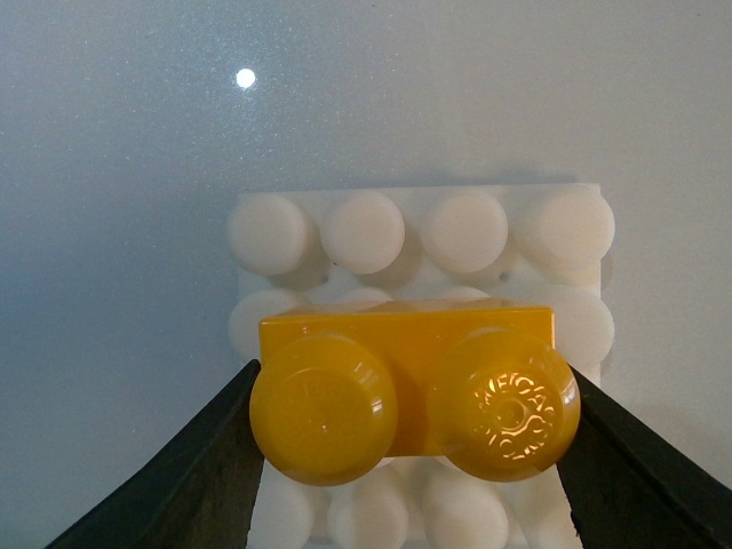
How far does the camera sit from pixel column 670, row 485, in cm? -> 6.5
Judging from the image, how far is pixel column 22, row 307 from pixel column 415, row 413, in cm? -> 17.7
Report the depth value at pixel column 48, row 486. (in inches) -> 7.3
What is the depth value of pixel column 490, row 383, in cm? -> 7.5
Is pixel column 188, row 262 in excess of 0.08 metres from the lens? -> Yes.
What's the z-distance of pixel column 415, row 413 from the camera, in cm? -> 9.0
